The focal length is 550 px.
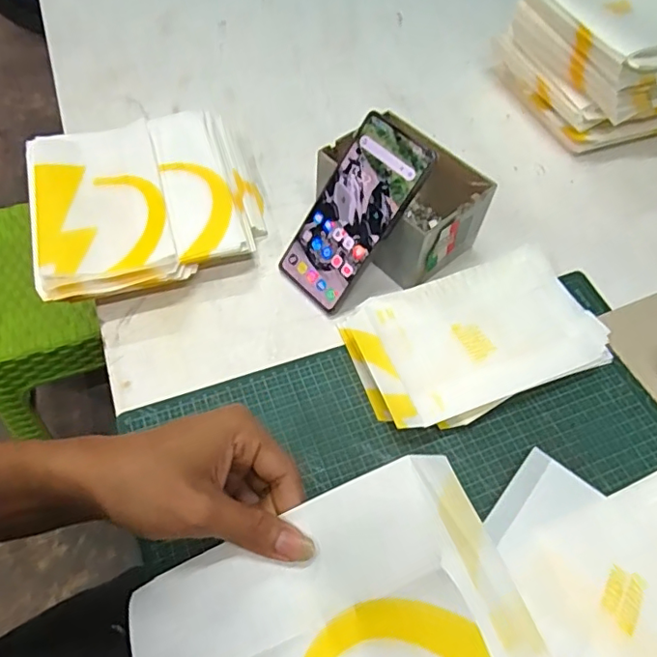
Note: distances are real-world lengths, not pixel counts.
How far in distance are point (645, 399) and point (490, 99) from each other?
43.9 centimetres

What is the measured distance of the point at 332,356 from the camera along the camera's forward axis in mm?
474

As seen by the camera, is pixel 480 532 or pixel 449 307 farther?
pixel 449 307

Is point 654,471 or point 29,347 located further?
point 29,347

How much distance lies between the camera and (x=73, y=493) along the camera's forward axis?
280mm

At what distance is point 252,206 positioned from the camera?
56.1cm

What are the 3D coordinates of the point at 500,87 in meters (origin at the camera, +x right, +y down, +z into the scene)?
(0.230, -0.321, 0.728)

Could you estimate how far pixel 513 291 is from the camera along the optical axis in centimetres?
49.5

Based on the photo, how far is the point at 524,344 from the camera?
46.2cm

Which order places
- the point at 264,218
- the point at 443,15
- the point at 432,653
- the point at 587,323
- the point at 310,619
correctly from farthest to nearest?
the point at 443,15 → the point at 264,218 → the point at 587,323 → the point at 310,619 → the point at 432,653

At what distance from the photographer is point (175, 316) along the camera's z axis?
0.493 metres

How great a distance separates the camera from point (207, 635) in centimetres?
27.6

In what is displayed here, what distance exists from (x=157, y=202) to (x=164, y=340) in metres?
0.127

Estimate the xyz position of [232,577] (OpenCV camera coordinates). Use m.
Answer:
(-0.052, 0.133, 0.293)

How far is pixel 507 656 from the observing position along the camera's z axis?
0.865ft

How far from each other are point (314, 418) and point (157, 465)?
17.4 cm

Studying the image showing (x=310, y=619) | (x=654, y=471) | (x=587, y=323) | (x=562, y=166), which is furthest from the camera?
(x=562, y=166)

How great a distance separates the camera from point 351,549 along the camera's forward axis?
0.285 meters

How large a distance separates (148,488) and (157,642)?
7.7 cm

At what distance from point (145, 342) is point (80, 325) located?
300mm

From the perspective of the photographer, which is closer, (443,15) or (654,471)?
(654,471)

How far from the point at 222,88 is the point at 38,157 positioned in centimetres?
28.5

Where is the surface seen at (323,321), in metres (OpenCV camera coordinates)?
(-0.005, -0.007, 0.494)
